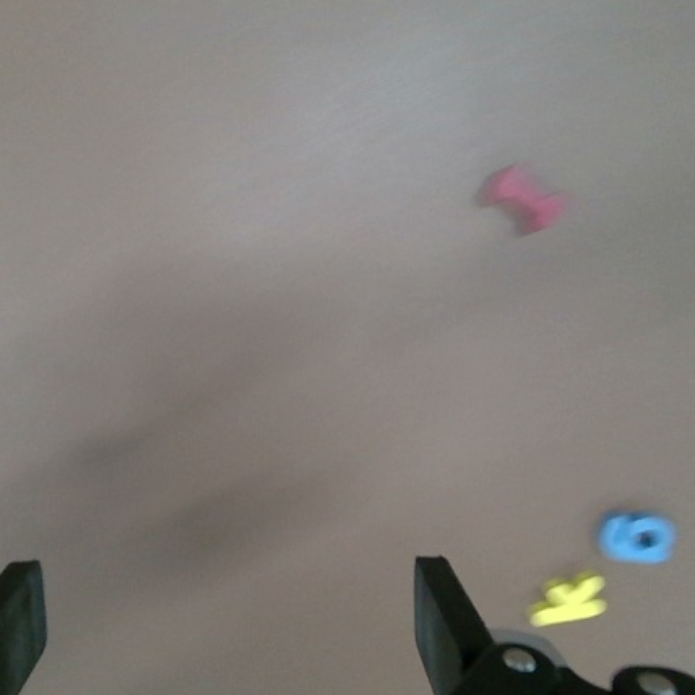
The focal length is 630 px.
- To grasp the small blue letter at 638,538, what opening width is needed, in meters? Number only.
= 0.036
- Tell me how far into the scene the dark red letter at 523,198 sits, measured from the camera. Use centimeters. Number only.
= 29.2
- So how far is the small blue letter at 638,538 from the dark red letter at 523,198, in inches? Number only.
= 7.3
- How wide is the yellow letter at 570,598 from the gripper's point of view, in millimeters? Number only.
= 23
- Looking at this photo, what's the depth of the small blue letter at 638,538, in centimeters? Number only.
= 32.1
